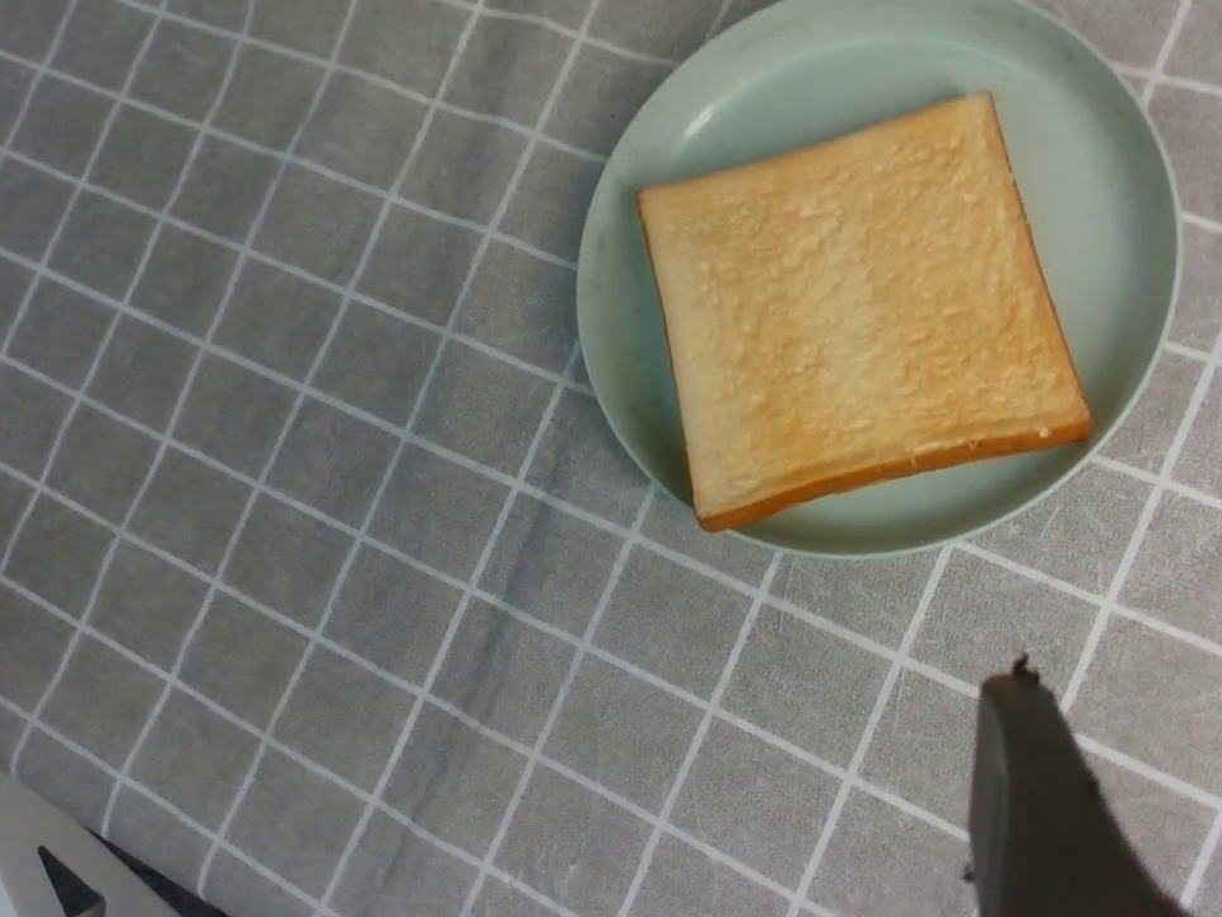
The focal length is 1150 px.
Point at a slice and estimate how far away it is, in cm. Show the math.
Location: (871, 361)
Opposite edges: (671, 357), (1037, 264)
Size in pixels = sqrt((1037 - 671)**2 + (357 - 264)**2) = 378 px
Real size ~ 10.8 cm
Distance = focal length * real size / size in pixels = 1150 * 10.8 / 378 = 32.9 cm
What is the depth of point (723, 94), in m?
0.395
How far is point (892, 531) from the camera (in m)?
0.350
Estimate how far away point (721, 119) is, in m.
0.396
